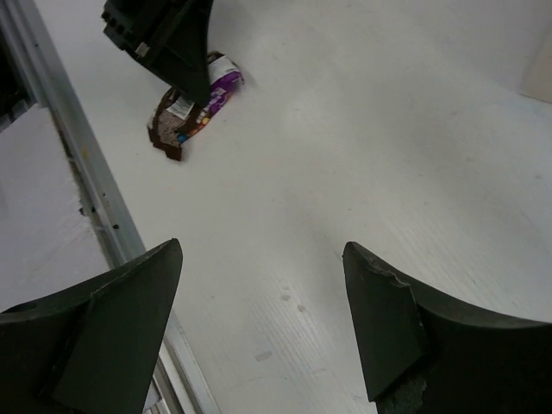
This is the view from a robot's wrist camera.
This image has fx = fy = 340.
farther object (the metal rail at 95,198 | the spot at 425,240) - The metal rail at 95,198.
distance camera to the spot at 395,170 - 27.6 cm.
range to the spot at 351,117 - 29.4 cm.
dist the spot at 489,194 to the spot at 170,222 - 27.6 cm.
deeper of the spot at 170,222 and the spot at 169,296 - The spot at 170,222.
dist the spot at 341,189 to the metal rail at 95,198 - 26.5 cm.
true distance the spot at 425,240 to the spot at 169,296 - 20.3 cm.
